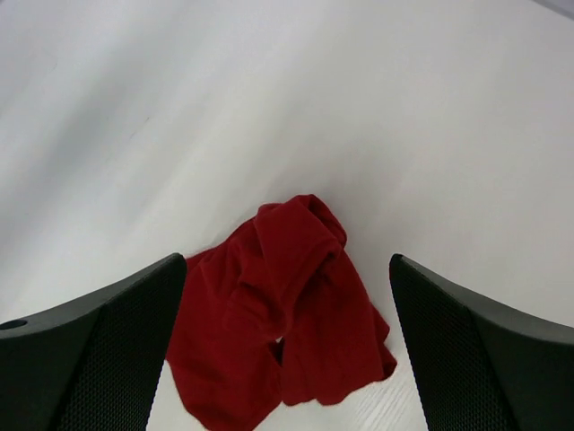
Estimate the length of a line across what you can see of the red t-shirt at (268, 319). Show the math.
True size ≈ 21.1 cm
Edges: (170, 365), (359, 277)
Size in pixels = √((359 − 170)² + (365 − 277)²) = 208 px
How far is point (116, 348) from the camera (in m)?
0.09
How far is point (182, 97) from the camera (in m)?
0.45
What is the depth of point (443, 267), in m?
0.37
